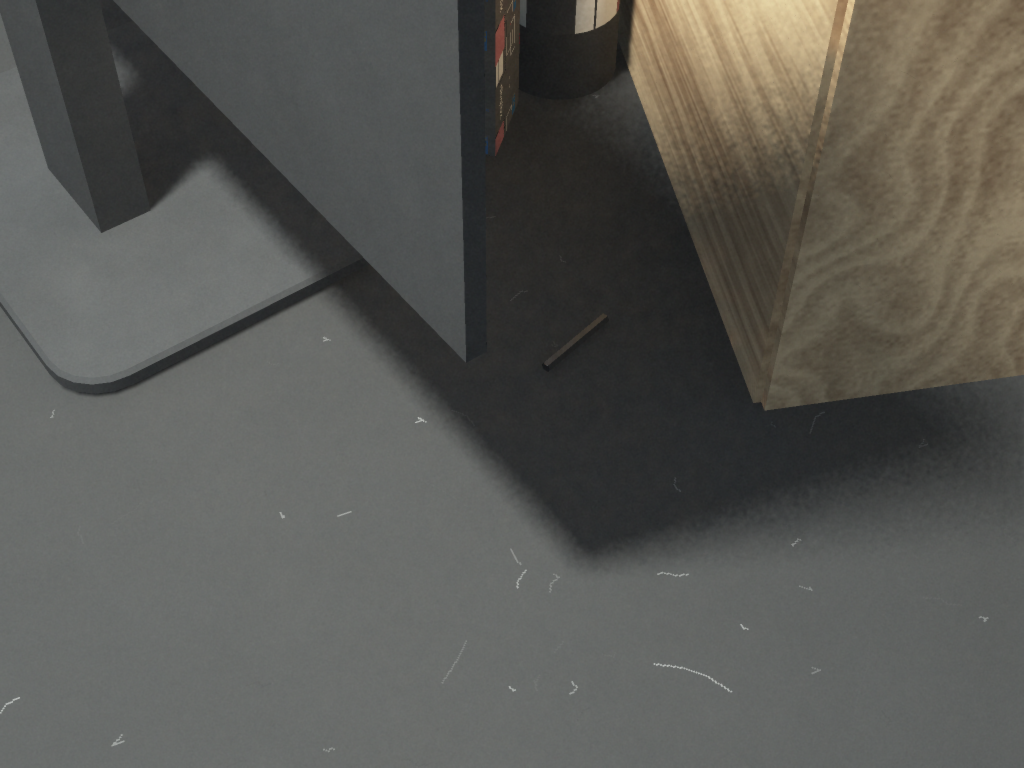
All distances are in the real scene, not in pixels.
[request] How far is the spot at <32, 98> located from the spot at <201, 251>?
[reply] Approx. 10.0 cm.
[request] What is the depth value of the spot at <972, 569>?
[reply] Approx. 56.2 cm.
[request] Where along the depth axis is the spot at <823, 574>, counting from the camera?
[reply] Approx. 56.0 cm.
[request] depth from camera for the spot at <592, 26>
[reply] Approx. 71.5 cm.
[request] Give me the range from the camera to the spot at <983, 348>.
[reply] Approx. 60.7 cm.
